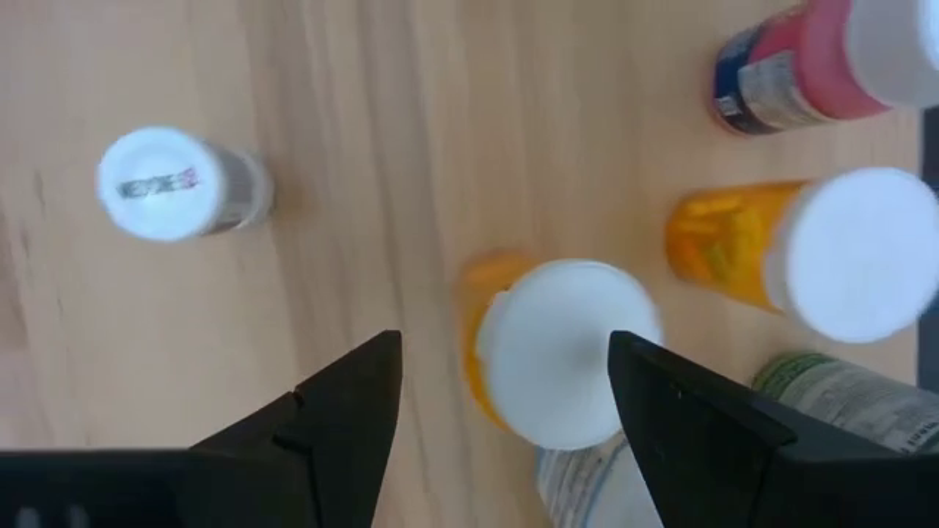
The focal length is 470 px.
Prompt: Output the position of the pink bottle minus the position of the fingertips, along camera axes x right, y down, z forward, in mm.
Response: (85, -71, 12)

